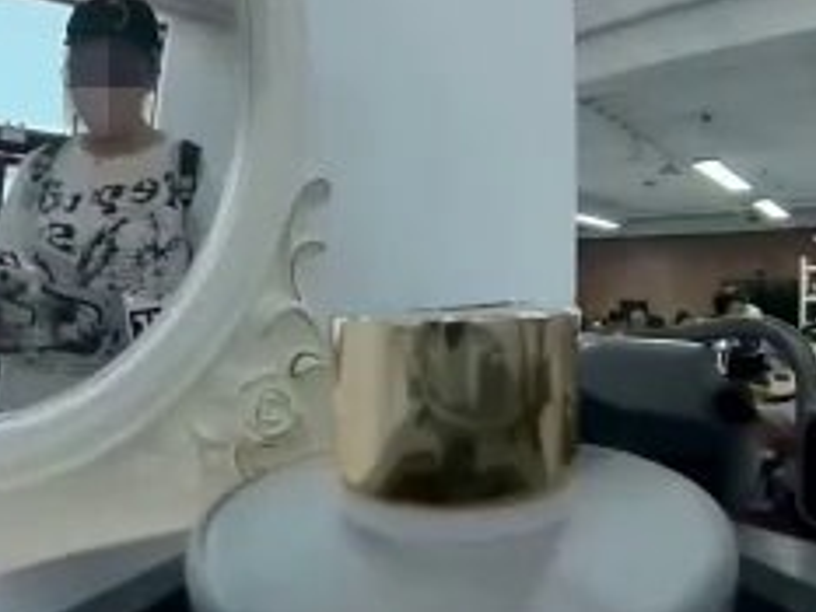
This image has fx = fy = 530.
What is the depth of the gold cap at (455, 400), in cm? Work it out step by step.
Physical span ≈ 3.0 cm
Opposite edges: (455, 312), (455, 505)
Span in pixels = 505 − 312 = 193 px
Distance from the camera = focal length × physical span / span in pixels = 530 × 3.0 / 193 = 8.2 cm
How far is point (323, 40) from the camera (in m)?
0.531
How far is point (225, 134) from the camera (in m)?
0.475
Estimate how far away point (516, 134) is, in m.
0.846
